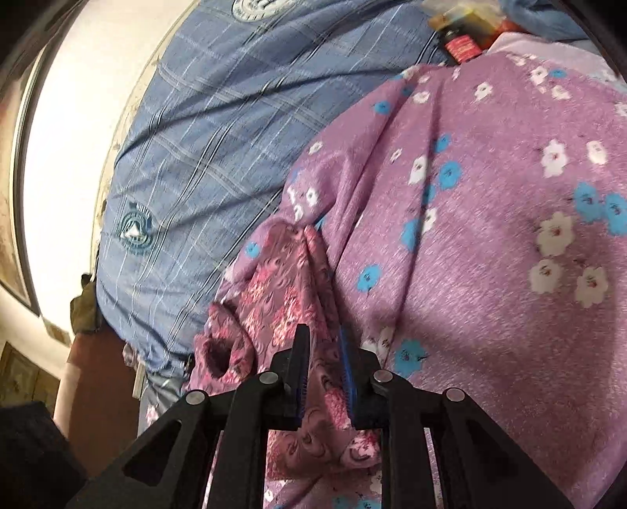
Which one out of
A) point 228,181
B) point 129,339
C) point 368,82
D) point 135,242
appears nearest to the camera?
point 368,82

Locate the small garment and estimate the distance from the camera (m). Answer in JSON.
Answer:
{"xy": [282, 298], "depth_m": 0.230}

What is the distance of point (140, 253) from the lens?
18.05 inches

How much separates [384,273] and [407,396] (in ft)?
0.384

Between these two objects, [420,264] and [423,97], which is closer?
[420,264]

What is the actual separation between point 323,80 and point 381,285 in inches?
12.36

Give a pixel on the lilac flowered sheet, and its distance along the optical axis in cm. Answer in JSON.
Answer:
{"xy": [510, 219], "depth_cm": 10.0}

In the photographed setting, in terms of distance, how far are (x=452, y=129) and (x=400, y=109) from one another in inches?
4.05

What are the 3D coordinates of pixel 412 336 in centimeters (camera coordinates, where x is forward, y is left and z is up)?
(13.0, -5.6, -4.1)

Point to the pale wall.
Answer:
[78,137]

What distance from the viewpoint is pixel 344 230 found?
23.8 cm

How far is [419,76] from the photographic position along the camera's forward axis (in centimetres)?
23.1

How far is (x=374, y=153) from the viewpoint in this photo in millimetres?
233

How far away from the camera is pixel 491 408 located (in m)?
0.072

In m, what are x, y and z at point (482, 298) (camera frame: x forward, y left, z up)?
(0.100, -0.084, -0.016)

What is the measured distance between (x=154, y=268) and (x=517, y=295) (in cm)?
61.7

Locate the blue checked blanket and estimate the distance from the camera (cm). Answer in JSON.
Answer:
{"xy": [204, 149], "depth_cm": 33.9}

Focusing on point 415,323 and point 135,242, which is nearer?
point 415,323

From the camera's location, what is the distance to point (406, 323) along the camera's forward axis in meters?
0.137

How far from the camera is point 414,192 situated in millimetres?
173

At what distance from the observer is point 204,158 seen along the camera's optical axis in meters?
0.348
